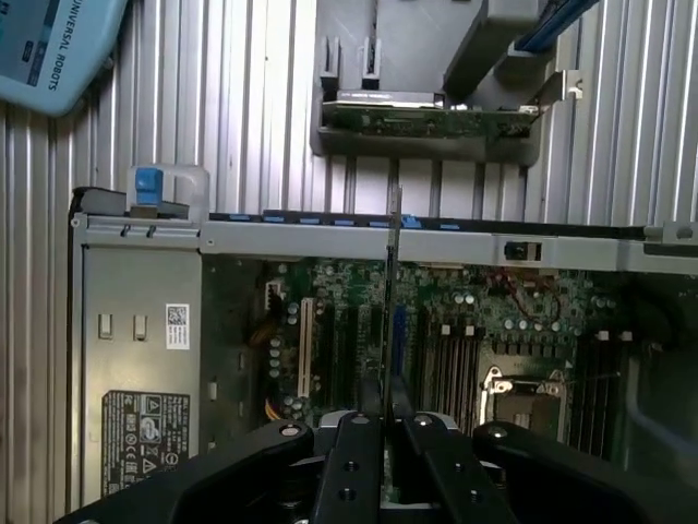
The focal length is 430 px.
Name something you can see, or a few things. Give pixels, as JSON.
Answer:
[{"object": "ram", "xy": [392, 283]}]

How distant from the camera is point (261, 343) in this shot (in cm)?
32.2

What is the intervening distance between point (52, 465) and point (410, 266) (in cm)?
39.7

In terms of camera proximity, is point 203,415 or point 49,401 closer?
point 203,415

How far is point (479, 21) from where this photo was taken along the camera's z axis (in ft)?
0.87

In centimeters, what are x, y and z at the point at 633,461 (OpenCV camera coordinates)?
(24.8, 16.9, 37.0)

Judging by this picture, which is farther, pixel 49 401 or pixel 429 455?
pixel 49 401

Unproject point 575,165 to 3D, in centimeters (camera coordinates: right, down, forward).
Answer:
(20.9, -9.3, 39.2)

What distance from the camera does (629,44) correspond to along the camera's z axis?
38.6 cm

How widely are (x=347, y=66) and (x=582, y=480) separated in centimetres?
37.3

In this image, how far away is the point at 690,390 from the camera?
0.31m

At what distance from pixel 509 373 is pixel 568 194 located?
173mm

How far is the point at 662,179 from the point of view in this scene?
391 mm

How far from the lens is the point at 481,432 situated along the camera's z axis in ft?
0.34

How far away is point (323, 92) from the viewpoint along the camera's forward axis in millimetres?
385

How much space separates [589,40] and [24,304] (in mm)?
583

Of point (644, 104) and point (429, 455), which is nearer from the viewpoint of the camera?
point (429, 455)

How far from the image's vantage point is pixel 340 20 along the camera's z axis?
1.244ft
